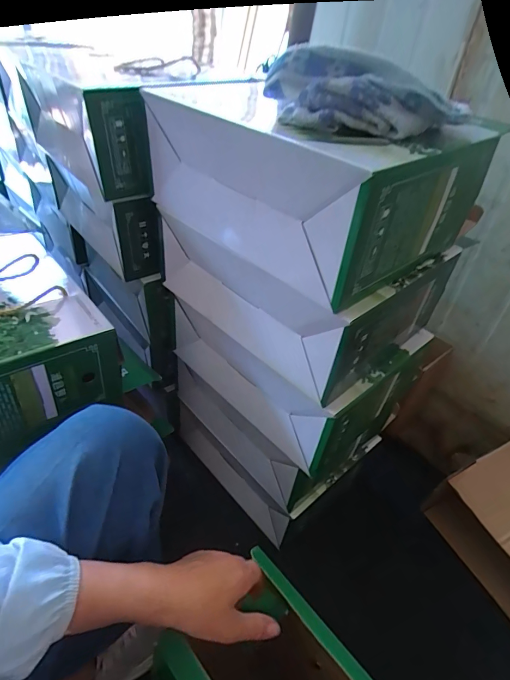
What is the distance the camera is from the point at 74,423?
0.375 metres

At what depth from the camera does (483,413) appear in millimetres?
896

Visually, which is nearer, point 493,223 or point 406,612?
point 406,612

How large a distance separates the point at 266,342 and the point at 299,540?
0.441 m

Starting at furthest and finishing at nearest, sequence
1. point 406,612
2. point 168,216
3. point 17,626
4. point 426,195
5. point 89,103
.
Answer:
point 406,612 > point 168,216 > point 89,103 > point 426,195 > point 17,626

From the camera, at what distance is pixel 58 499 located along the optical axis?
337mm

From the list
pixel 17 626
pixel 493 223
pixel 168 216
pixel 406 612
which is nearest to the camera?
pixel 17 626

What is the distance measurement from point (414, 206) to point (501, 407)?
26.70 inches

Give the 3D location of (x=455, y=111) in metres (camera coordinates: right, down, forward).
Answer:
(0.196, -0.223, 0.384)

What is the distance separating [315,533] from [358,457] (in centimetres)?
16.5

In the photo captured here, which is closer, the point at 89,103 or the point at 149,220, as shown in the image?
the point at 89,103

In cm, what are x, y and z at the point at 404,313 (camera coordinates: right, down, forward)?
(19.1, -3.4, 50.1)

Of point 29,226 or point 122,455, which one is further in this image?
point 29,226

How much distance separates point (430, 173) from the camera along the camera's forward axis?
14.49 inches

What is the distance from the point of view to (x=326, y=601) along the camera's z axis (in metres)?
0.709

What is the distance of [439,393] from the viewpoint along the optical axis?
0.954 meters

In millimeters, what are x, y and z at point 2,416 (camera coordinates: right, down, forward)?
(-322, 97, 502)

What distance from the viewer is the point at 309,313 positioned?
434 millimetres

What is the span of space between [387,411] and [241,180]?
1.640ft

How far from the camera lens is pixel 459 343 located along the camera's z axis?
890 millimetres

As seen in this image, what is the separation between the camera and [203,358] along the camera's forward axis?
27.25 inches

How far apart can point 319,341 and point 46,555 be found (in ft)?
1.045

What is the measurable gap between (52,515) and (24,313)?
1.023 feet
